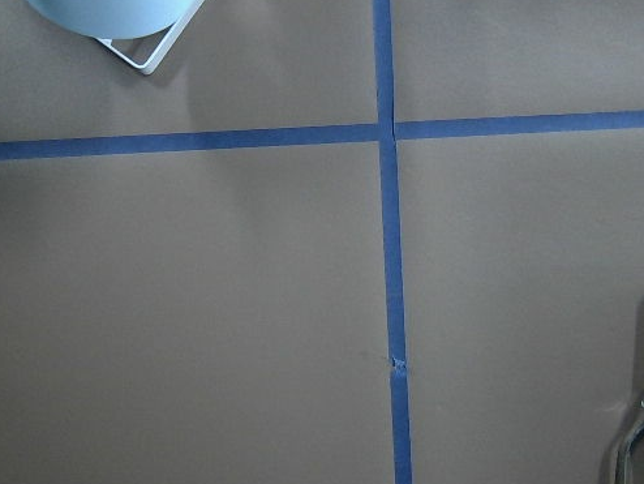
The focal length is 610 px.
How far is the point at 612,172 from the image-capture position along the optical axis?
0.356 metres

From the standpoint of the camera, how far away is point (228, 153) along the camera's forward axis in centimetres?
34.2

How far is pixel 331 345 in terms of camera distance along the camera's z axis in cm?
34.8

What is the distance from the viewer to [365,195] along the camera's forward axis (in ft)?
1.139

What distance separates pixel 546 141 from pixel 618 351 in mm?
129

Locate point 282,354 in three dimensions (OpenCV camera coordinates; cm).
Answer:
(-2.3, 6.4, 34.6)

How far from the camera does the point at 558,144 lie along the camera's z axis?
0.353m

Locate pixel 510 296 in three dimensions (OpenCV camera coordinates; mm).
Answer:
(109, 32, 353)

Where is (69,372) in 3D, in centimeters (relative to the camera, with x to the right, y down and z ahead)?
(-14.4, 7.4, 33.9)

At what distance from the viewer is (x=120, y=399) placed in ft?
1.118

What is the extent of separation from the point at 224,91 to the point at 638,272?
0.850 feet

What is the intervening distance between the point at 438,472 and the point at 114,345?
202mm

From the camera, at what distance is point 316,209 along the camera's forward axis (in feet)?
1.134

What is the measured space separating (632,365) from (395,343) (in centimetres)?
14.0

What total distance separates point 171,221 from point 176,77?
8.0cm

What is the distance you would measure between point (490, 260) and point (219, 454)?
0.630 feet

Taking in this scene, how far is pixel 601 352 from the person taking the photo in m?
0.357

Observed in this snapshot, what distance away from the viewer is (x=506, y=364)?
35.4 centimetres
